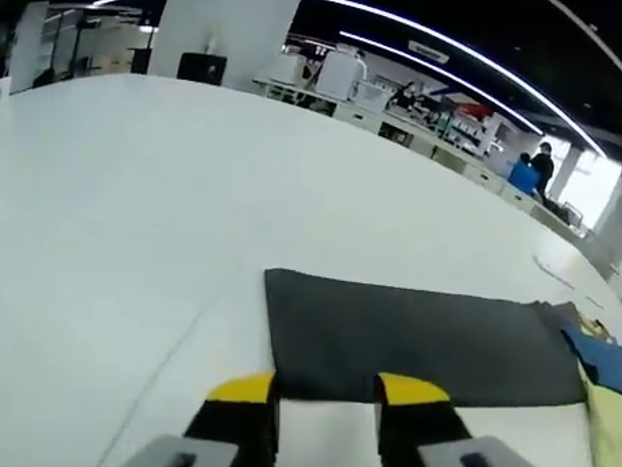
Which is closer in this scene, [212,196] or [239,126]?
[212,196]

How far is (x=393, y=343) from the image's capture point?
0.524ft

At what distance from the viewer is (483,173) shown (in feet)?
6.516

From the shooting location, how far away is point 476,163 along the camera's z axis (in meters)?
2.109

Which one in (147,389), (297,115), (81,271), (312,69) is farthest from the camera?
(312,69)

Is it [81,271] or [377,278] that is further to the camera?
[377,278]

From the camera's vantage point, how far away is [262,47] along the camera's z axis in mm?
2133

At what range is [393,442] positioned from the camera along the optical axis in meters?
0.066

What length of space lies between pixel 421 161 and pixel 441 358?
767mm

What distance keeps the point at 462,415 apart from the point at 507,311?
162mm

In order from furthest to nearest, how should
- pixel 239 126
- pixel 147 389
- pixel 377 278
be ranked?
1. pixel 239 126
2. pixel 377 278
3. pixel 147 389

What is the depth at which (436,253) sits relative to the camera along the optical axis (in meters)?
0.288

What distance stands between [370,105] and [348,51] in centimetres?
47.0

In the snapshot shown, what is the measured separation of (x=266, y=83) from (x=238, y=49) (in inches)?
16.03

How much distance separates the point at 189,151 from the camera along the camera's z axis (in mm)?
321

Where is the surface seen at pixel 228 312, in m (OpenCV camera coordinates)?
(-0.045, 0.042, 0.146)

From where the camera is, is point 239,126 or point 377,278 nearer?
point 377,278

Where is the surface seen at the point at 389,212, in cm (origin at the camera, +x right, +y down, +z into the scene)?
(9.6, -2.7, 34.3)

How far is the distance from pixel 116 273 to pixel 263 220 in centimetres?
12.8

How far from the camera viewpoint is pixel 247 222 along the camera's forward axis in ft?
0.746

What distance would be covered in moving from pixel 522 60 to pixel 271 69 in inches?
147.06

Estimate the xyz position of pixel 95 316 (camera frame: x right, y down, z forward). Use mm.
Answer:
(-112, 39, 110)

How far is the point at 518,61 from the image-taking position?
9.374ft
